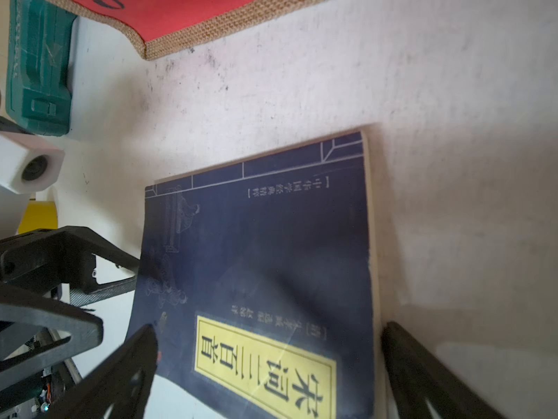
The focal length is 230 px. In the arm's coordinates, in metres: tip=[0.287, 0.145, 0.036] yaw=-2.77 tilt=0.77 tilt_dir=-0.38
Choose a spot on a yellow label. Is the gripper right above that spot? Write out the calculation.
Yellow label: at (281, 377)
Where the gripper would land: (297, 316)
Offset right in the image ≈ -0.009 m
Offset up in the image ≈ -0.031 m
Image right, in the arm's axes = (cos(yaw), sin(yaw)) = (cos(-2.77), sin(-2.77)) = (-0.932, -0.363)
Image up, in the arm's axes = (-sin(yaw), cos(yaw)) = (0.363, -0.932)
Move = offset right · image right + offset up · image up = -0.009 · (-0.932, -0.363) + (-0.031) · (0.363, -0.932) = (-0.003, 0.032) m
New position = tip + move = (0.287, 0.145) + (-0.003, 0.032) = (0.284, 0.177) m
Distance to move = √((-0.003)² + 0.032²) = 0.032 m
Lined up (within 0.02 m)? 0.032 ≥ 0.02, so no
